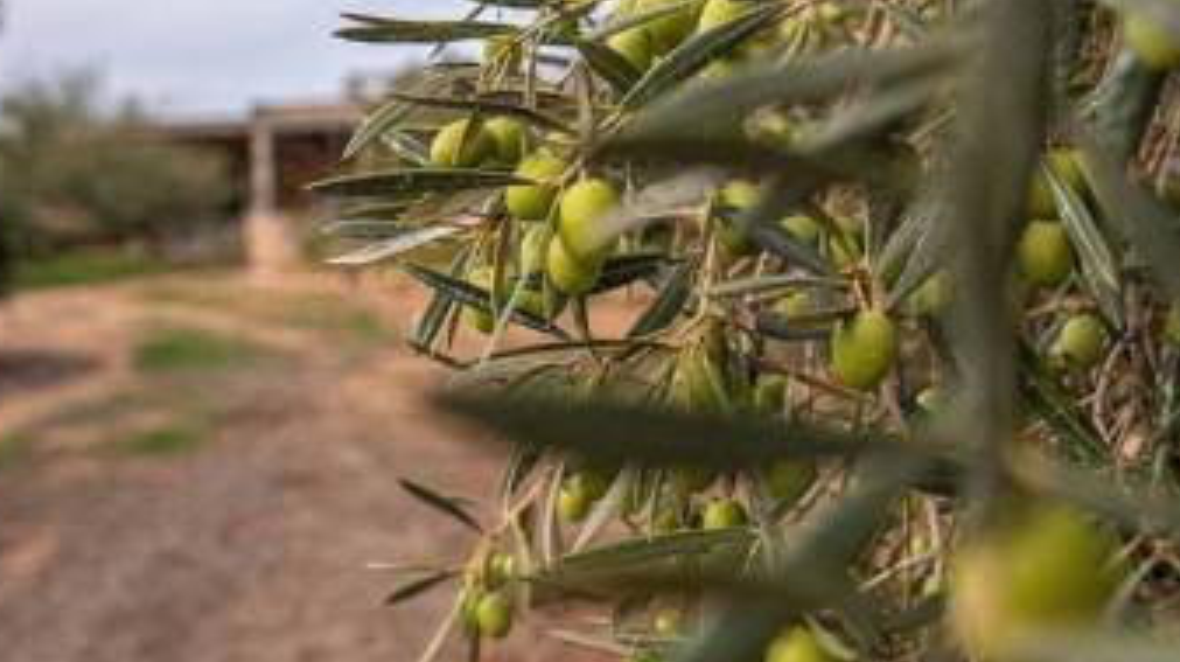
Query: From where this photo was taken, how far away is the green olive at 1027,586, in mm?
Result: 203 millimeters
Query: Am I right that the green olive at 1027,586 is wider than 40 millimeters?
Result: No
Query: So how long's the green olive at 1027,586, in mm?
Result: 25 millimeters
